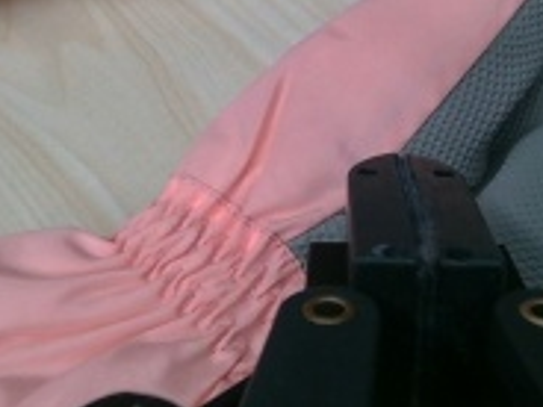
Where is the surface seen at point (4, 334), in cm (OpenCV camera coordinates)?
(-4.0, 2.0, 10.4)

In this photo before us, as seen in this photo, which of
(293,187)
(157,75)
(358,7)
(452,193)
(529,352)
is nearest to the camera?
(529,352)

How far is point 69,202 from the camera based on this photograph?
0.190m

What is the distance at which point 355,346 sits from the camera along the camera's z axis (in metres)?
0.065

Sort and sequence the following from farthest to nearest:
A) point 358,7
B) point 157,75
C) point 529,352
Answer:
1. point 157,75
2. point 358,7
3. point 529,352

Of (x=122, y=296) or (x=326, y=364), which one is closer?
(x=326, y=364)

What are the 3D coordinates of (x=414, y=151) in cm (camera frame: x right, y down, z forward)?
(2.5, -0.9, 11.1)

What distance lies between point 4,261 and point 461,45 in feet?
0.304

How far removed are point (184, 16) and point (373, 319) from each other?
0.169 metres

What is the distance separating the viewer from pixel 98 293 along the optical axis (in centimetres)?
10.8

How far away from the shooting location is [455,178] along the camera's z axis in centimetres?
9.2

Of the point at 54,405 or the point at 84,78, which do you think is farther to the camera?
the point at 84,78

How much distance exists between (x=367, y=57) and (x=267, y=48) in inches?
3.17

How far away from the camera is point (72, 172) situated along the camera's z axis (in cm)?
19.5

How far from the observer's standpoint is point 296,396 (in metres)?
0.059

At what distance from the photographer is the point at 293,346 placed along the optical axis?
6.5 cm

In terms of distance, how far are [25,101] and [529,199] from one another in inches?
6.35

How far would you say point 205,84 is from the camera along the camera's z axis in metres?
0.200

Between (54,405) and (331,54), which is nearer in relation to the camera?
(54,405)

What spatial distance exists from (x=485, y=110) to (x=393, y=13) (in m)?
0.030

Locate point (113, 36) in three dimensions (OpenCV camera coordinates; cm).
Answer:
(-5.2, -5.6, 21.7)

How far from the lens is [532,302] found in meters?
0.070

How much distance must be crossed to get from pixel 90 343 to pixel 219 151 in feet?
0.137
